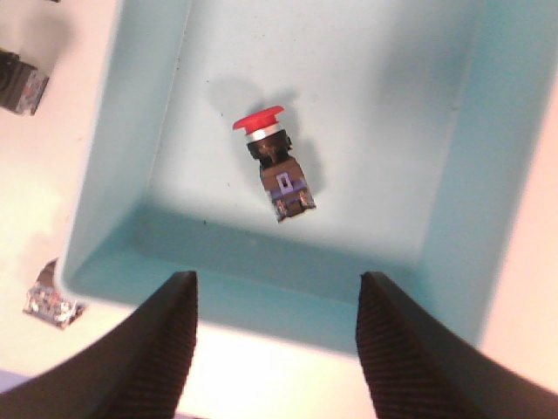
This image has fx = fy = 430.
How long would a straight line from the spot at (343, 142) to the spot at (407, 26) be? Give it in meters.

Just about 0.099 meters.

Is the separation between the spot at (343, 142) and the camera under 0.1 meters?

Nope.

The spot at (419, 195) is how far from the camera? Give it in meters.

It's about 0.334 meters away.

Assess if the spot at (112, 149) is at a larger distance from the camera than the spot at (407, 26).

Nope.

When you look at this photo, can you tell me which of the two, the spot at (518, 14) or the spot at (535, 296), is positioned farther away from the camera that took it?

the spot at (535, 296)

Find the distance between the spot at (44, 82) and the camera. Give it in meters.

Around 0.333 meters.

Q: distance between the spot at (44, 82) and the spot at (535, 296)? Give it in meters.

About 0.422 meters, straight-line.

